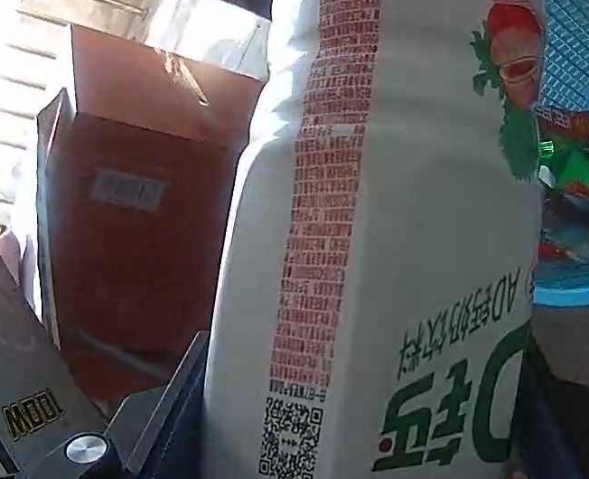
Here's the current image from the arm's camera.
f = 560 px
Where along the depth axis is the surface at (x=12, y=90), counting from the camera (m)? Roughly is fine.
Around 2.16 meters
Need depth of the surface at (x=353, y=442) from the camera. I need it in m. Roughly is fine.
Around 0.08 meters
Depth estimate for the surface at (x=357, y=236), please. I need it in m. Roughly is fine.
Around 0.08 meters
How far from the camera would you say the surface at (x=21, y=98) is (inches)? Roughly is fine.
Around 87 inches
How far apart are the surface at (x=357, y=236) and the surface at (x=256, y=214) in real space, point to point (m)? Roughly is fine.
Around 0.02 meters
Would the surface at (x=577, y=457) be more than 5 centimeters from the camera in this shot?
Yes
